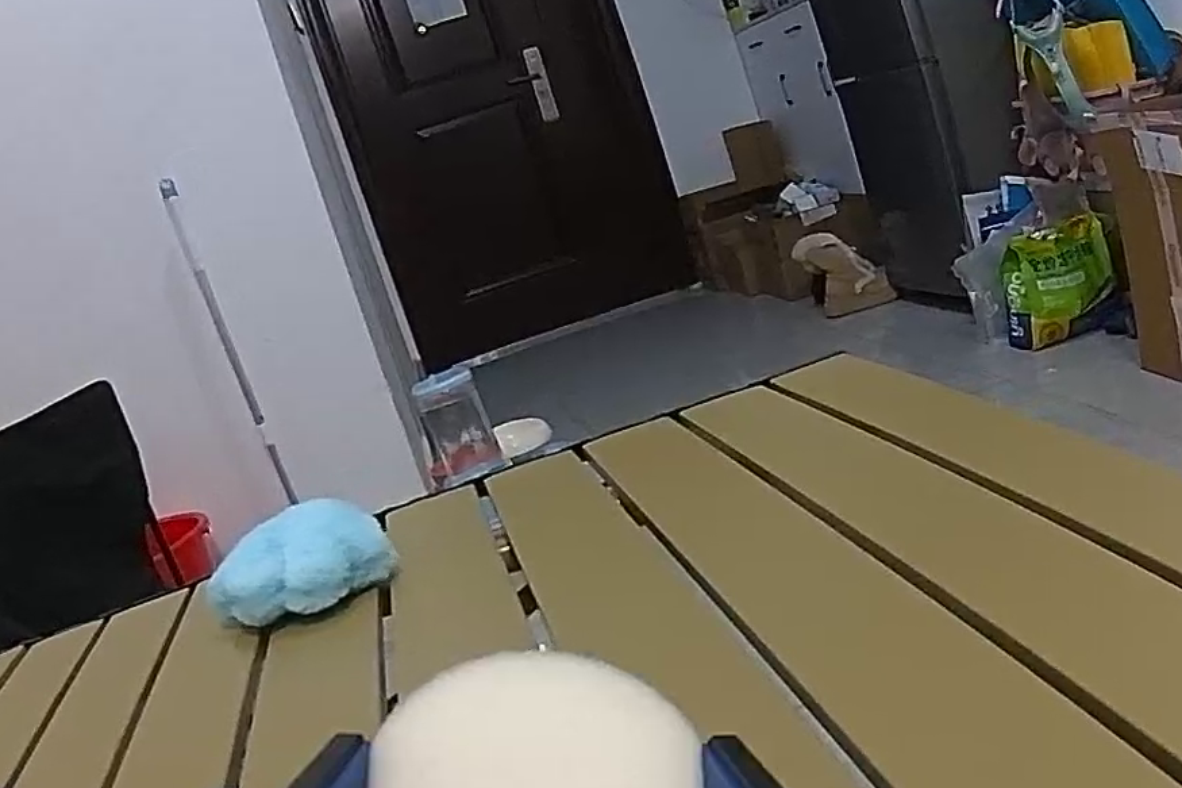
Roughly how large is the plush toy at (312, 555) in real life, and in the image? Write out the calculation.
True size: about 8.7 cm
Opposite edges: (212, 605), (377, 524)
Size in the image = sqrt((377 - 212)^2 + (605 - 524)^2) = 184 px
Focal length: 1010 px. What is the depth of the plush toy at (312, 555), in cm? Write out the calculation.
Distance = focal length * true size / size in the image = 1010 * 8.7 / 184 = 47.8 cm
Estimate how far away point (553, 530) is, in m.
0.457
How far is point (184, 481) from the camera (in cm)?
170.4
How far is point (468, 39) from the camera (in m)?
3.619
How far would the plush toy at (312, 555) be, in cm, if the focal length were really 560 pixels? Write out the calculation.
Distance = focal length * true size / size in the image = 560 * 8.7 / 184 = 26.5 cm
